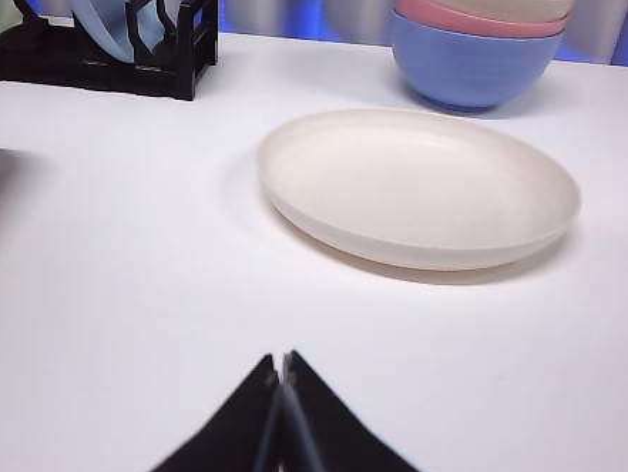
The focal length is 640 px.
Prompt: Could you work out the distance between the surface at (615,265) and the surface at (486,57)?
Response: About 21.6 centimeters, straight-line.

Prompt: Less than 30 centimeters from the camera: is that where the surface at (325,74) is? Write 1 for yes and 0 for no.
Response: 0

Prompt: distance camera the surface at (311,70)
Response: Roughly 65.1 centimeters.

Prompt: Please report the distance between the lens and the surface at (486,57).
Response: Approximately 52.4 centimeters.

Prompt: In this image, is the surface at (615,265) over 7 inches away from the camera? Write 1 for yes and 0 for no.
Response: 1

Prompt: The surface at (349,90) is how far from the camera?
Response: Estimated at 60.8 centimeters.

